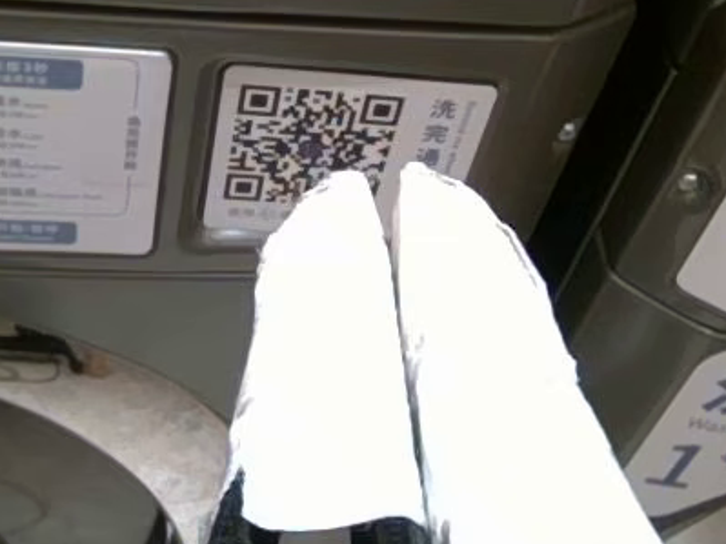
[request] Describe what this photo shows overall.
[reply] Two white gripper fingers reach toward the front of a dark grey machine that looks like a washing machine. Its panel has printed labels with Chinese text, and part of a round door is visible at the lower left. Part of another dark unit with white labels is on the right.
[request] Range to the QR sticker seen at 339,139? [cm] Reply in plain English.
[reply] 44.4cm.
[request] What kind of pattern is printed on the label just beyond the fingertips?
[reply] A square QR code
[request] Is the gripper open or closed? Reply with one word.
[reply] Closed
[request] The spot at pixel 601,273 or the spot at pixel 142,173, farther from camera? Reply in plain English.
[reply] It would be the spot at pixel 601,273.
